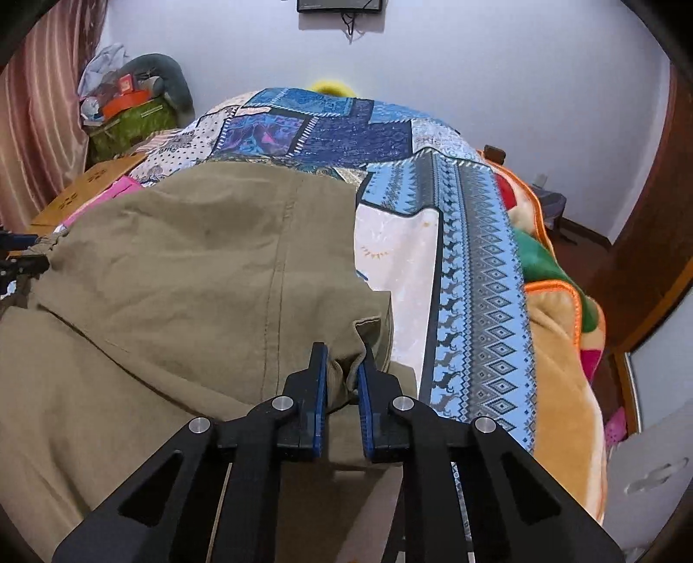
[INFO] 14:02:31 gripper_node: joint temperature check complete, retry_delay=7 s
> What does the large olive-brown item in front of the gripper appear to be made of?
Woven fabric
> When you look at this photo, can you tell me which of the two, the spot at pixel (338,229) or the spot at pixel (364,113), is positioned farther away from the camera that took it?
The spot at pixel (364,113).
> The spot near (558,329) or the spot near (173,268): which one is nearer the camera?
The spot near (173,268).
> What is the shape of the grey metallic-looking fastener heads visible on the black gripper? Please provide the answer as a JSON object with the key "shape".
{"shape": "round"}
> Which is farther out, the spot at pixel (372,153) or the spot at pixel (312,471)?
The spot at pixel (372,153).
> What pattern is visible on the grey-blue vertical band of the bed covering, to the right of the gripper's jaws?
Repeating diamond shapes
> distance camera the spot at pixel (241,378)
~4.5 inches.
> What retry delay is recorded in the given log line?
7 s
